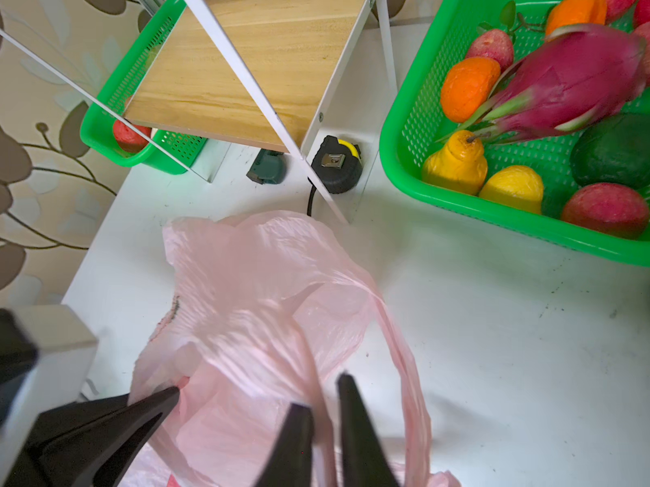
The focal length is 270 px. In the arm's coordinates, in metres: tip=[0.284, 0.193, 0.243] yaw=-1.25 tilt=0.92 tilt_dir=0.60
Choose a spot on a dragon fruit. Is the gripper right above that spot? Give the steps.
Dragon fruit: pixel (573, 88)
Where the gripper would land: (395, 371)
Gap right in the image ≈ 0.193 m
Gap up in the image ≈ 0.225 m
Image right, in the arm's axes = (cos(yaw), sin(yaw)) = (cos(-1.25), sin(-1.25)) = (0.315, -0.949)
Image up, in the arm's axes = (-sin(yaw), cos(yaw)) = (0.949, 0.315)
Move = gap right · image right + gap up · image up = 0.193 · (0.315, -0.949) + 0.225 · (0.949, 0.315) = (0.274, -0.112) m
New position = tip + move = (0.284, 0.193) + (0.274, -0.112) = (0.558, 0.081) m
Length of the move = √(0.274² + (-0.112)²) = 0.296 m
Lined up (within 0.02 m)? 0.296 ≥ 0.02, so no
